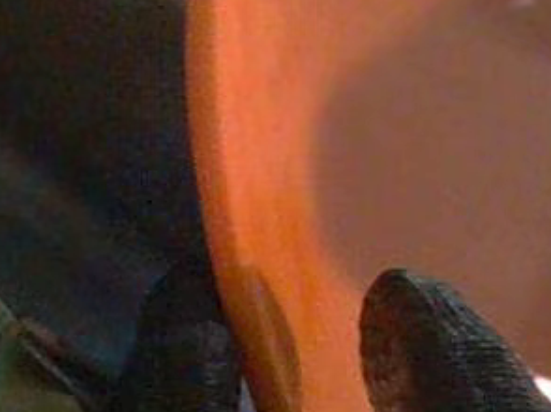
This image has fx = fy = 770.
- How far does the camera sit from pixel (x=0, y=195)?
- 47.6 centimetres
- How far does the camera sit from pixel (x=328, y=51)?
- 14.1 centimetres
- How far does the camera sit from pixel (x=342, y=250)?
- 13.6 centimetres
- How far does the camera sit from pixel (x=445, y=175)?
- 17.3 centimetres
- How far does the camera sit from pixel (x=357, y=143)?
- 14.7 centimetres
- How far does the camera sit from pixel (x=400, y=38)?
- 16.5 centimetres
